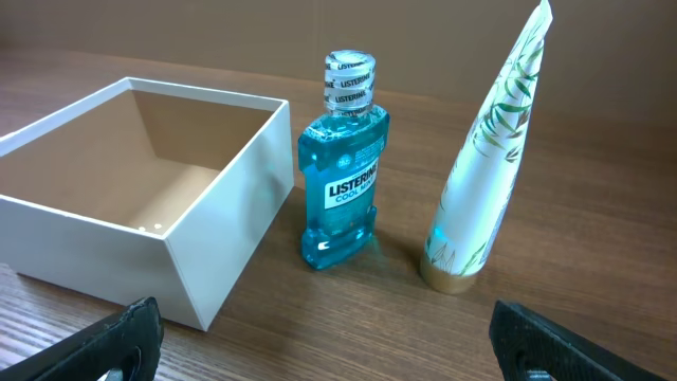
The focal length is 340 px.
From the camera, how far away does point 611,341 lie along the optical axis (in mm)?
258

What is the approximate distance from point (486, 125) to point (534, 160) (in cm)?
31.0

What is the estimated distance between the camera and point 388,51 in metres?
0.569

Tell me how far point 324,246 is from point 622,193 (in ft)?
1.203

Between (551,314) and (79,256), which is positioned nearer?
(79,256)

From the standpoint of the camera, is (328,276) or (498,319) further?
(328,276)

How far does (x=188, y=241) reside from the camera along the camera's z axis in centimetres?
20.8

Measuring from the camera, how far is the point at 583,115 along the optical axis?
1.807ft

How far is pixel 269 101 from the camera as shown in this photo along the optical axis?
0.327 meters

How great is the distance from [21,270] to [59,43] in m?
0.689

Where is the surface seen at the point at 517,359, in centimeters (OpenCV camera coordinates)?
(4.5, 4.2, 8.5)

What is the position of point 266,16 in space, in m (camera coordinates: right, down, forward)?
(-0.119, -0.297, 0.587)

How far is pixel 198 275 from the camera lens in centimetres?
22.5

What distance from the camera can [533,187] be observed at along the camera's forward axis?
40.3 cm

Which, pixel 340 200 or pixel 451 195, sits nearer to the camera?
pixel 451 195

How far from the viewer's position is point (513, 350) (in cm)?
8.6

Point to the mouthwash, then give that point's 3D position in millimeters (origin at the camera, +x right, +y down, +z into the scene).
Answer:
[344, 170], at (6, -13, 242)

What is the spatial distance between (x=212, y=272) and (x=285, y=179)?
0.466 ft
